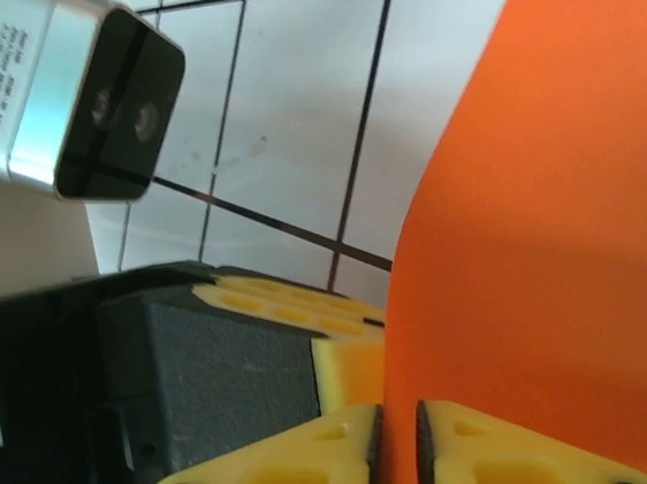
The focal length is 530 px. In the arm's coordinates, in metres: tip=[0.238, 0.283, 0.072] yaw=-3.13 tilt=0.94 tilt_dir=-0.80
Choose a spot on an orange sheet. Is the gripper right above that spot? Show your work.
Orange sheet: pixel (607, 285)
Spot straight below the gripper: (543, 396)
Gap right in the image ≈ 0.016 m
Gap up in the image ≈ 0.026 m
Image right, in the arm's axes = (cos(yaw), sin(yaw)) = (cos(-3.13), sin(-3.13)) = (-1.000, -0.012)
Image up, in the arm's axes = (-sin(yaw), cos(yaw)) = (0.012, -1.000)
Move = gap right * image right + gap up * image up = 0.016 * (-1.000, -0.012) + 0.026 * (0.012, -1.000) = (-0.016, -0.026) m
Goal = tip + move = (0.238, 0.283) + (-0.016, -0.026) = (0.222, 0.257) m
Distance to move = sqrt((-0.016)^2 + (-0.026)^2) = 0.031 m
Lined up (within 0.02 m)? 0.031 >= 0.02, so no
